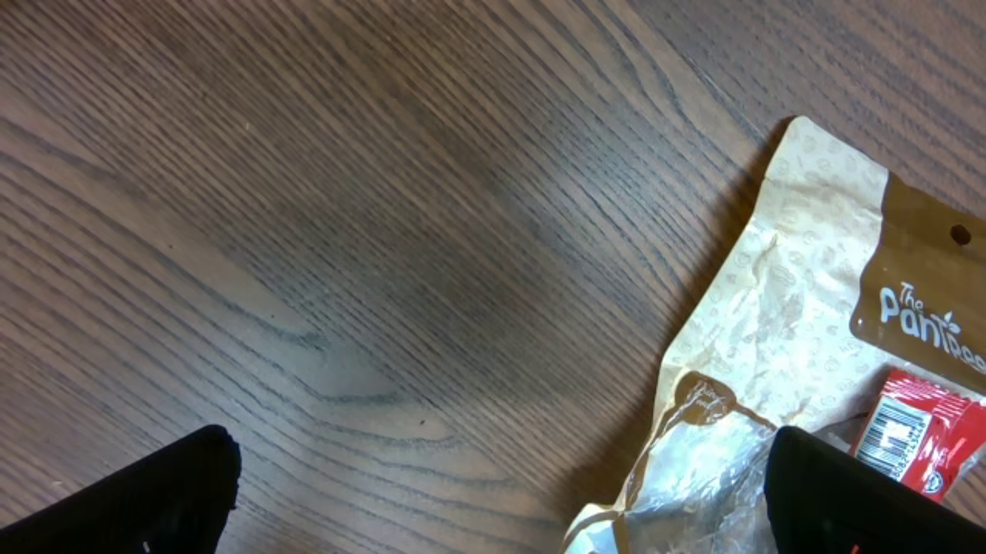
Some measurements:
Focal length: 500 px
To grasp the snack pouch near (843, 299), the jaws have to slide right.
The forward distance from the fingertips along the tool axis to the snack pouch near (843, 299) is 3.1 in.
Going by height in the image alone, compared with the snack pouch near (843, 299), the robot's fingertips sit lower.
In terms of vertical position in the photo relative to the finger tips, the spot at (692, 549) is further down.
